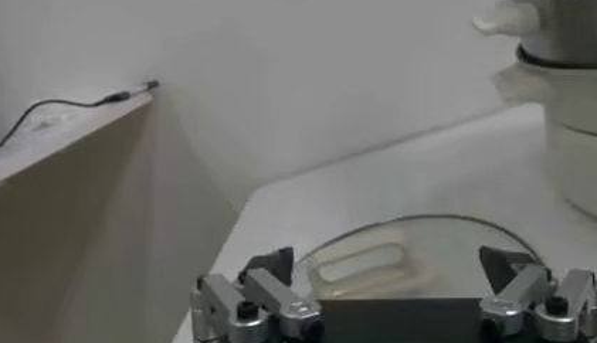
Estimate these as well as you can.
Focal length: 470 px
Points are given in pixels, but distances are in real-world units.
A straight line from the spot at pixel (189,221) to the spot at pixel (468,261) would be 57.7 centimetres long.
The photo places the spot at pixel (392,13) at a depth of 67.5 centimetres.
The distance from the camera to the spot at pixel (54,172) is 87.1 centimetres.
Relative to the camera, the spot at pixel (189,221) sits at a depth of 86.8 centimetres.
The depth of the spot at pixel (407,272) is 36.8 centimetres.
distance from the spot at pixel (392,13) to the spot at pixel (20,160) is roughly 50.6 centimetres
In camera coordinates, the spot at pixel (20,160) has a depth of 53.6 centimetres.
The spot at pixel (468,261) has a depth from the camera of 40.4 centimetres.
